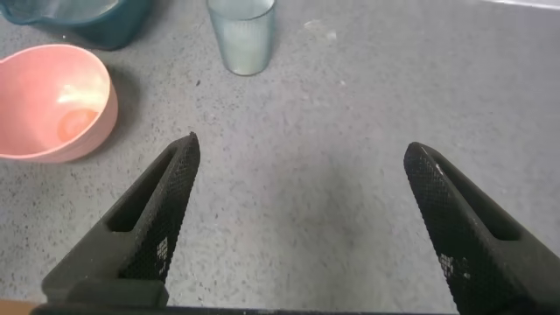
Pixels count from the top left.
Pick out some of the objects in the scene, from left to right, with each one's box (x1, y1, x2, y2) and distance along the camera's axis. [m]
- pink bowl: [0, 45, 118, 163], 0.367 m
- teal bowl: [0, 0, 152, 50], 0.357 m
- clear glass cup: [206, 0, 276, 76], 0.333 m

